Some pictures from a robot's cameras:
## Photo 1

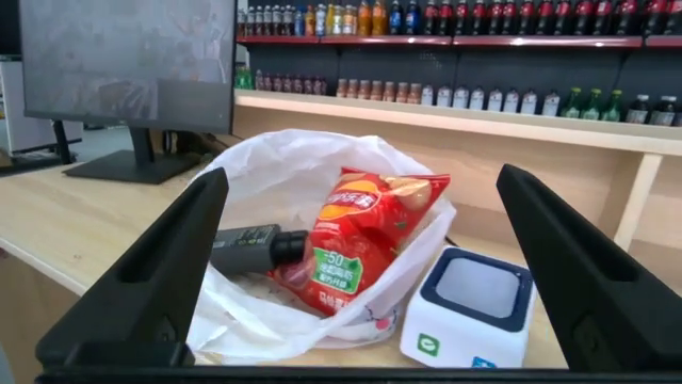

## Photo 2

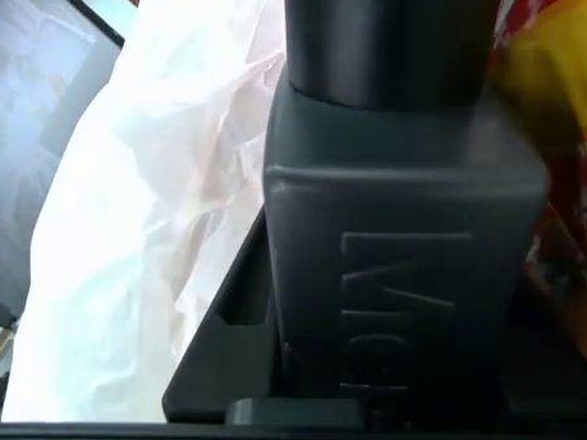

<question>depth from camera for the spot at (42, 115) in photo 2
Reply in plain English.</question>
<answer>Approximately 458mm.</answer>
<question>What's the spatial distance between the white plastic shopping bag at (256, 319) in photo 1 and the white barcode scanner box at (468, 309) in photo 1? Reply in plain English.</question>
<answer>About 183mm, straight-line.</answer>
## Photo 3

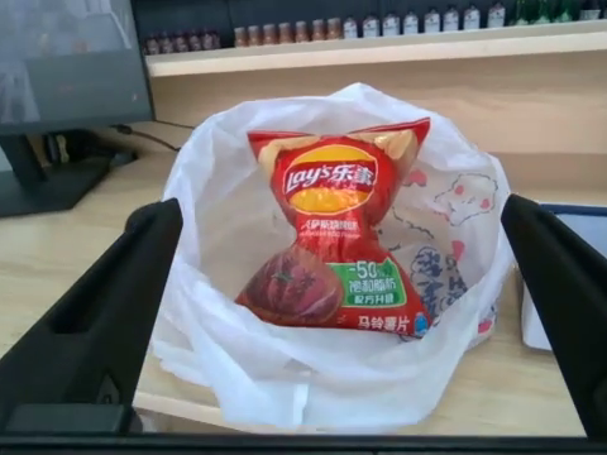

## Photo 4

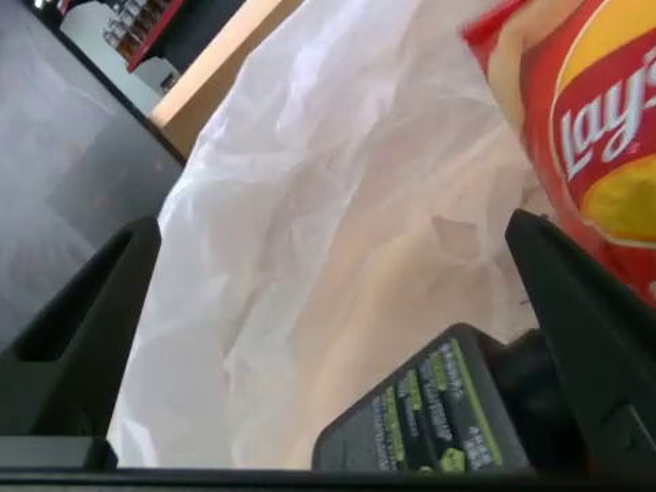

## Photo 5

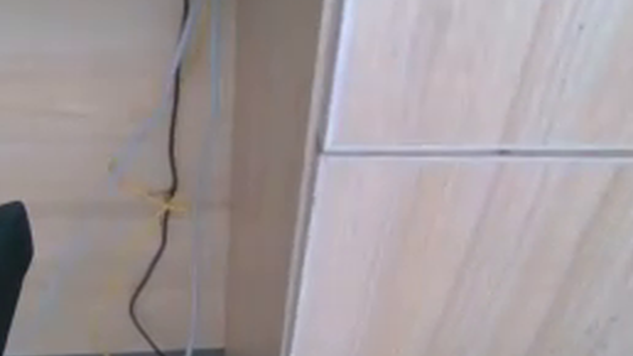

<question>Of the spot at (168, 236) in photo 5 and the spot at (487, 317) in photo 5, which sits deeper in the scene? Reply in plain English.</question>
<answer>The spot at (168, 236) in photo 5, I'd say.</answer>
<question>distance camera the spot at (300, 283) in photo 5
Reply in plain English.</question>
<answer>Roughly 486mm from the viewpoint.</answer>
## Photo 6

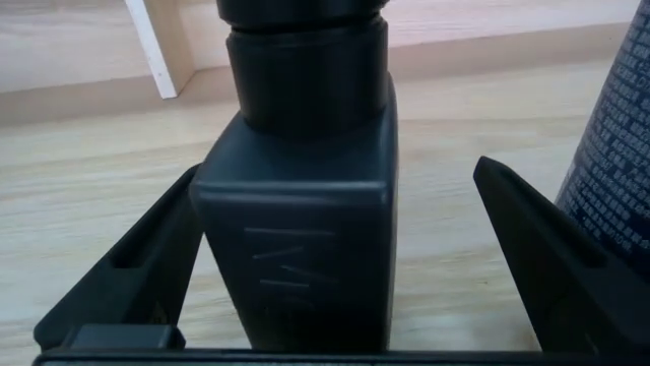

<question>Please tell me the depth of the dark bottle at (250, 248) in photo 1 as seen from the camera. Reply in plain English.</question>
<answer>395mm.</answer>
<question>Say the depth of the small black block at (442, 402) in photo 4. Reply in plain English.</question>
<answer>About 154mm from the camera.</answer>
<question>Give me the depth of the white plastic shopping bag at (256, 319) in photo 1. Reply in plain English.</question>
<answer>Close to 309mm.</answer>
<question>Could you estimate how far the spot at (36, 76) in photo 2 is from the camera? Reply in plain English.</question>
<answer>That's 435mm.</answer>
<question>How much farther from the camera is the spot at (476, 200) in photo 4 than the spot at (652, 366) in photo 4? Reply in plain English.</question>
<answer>That's about 179mm.</answer>
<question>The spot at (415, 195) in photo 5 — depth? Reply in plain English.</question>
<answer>It's 447mm away.</answer>
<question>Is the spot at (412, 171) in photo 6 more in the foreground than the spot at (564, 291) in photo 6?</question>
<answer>No.</answer>
